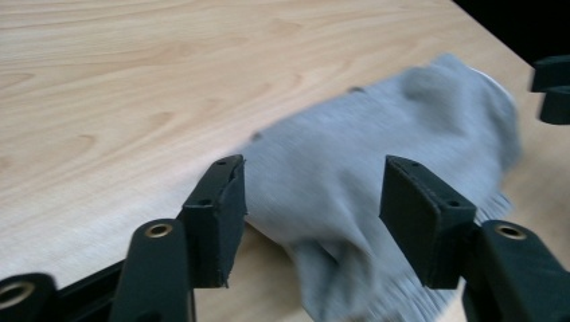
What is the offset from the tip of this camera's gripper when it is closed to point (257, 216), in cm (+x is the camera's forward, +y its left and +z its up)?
(3.5, 2.4, -2.1)

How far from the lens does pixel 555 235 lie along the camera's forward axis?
241 millimetres

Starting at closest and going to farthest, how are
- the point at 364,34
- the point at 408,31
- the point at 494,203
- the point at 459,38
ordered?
the point at 494,203 < the point at 364,34 < the point at 408,31 < the point at 459,38

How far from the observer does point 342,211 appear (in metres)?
0.134

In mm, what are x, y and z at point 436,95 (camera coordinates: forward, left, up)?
(212, -110, 48)

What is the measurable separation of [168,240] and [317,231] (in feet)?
0.286

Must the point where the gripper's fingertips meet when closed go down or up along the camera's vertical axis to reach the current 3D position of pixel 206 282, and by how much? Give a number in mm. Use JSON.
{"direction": "down", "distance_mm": 24}

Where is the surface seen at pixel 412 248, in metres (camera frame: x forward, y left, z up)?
(0.081, -0.035, -0.025)

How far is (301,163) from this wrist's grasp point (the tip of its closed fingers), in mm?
47

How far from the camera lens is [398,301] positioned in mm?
161

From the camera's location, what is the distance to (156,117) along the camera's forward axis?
0.202 metres

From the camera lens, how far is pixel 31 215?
0.499 feet

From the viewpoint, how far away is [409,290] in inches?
6.49

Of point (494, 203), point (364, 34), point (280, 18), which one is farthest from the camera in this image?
point (364, 34)

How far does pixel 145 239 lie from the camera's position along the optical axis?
2.50 inches

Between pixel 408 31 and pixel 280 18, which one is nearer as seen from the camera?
pixel 280 18

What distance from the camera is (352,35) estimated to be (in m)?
0.318

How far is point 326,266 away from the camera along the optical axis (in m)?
0.156

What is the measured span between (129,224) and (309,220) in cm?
10.1

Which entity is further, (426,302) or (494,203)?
(494,203)

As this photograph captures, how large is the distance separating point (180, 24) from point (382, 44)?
0.695 ft

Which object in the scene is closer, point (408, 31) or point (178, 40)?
point (178, 40)

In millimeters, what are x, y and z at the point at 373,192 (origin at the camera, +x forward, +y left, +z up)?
(149, -45, -16)

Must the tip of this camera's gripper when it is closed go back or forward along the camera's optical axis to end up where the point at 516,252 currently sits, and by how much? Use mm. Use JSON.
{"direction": "back", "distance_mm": 56}

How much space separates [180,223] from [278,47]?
0.240 meters

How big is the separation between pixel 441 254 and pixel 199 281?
0.061 m

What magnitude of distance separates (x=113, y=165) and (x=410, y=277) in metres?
0.188
